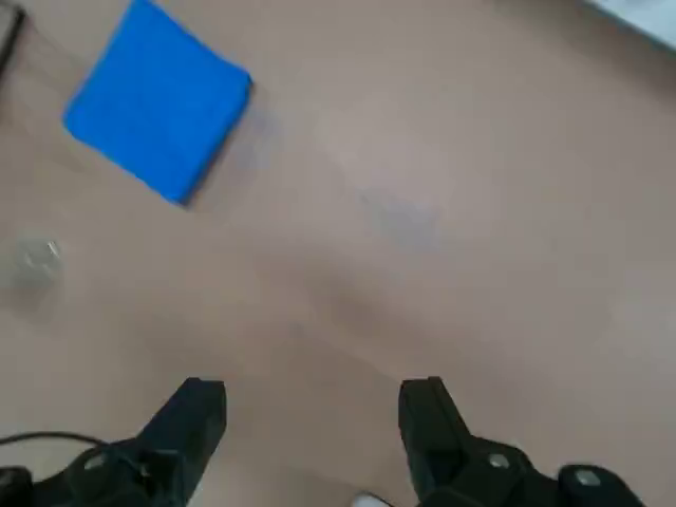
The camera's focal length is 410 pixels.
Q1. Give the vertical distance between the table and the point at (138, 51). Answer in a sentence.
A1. Relative to the table, the height of the point at (138, 51) is 1.2 in.

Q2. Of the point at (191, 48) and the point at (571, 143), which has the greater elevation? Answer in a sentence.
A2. The one that's higher is the point at (191, 48).

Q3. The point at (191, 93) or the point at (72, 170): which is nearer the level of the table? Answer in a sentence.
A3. Of the point at (191, 93) and the point at (72, 170), the point at (72, 170) is lower.

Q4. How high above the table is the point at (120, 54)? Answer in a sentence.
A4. Relative to the table, the height of the point at (120, 54) is 1.3 in.

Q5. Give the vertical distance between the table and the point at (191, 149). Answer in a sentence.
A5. Measured up from the table, the point at (191, 149) is at 1.2 in.

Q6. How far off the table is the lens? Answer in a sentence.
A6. The camera is 20.3 in above the table.

